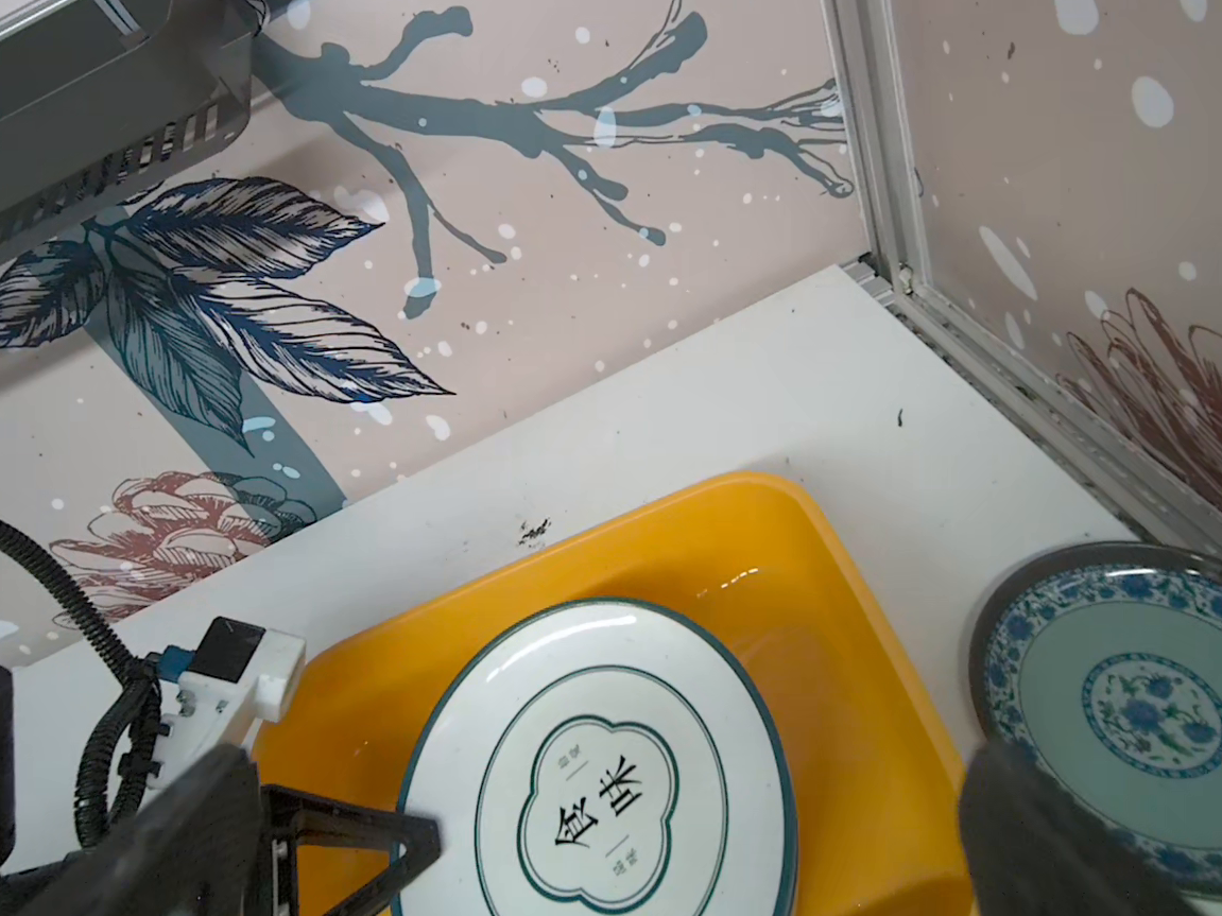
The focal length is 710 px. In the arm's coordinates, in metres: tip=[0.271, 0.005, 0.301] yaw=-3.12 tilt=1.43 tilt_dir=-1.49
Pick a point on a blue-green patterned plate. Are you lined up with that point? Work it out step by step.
Blue-green patterned plate: pixel (1185, 718)
Spot straight below the gripper: below the picture
Offset right in the picture ≈ 0.161 m
Offset up in the picture ≈ 0.132 m
Picture right, in the arm's axes = (cos(yaw), sin(yaw)) = (cos(-3.12), sin(-3.12)) = (-1.000, -0.022)
Picture up, in the arm's axes = (-sin(yaw), cos(yaw)) = (0.022, -1.000)
Move = offset right × picture right + offset up × picture up = 0.161 × (-1.000, -0.022) + 0.132 × (0.022, -1.000) = (-0.158, -0.136) m
New position = tip + move = (0.271, 0.005) + (-0.158, -0.136) = (0.113, -0.131) m
Length of the move = √((-0.158)² + (-0.136)²) = 0.208 m
Lined up (within 0.02 m)? 0.208 ≥ 0.02, so no
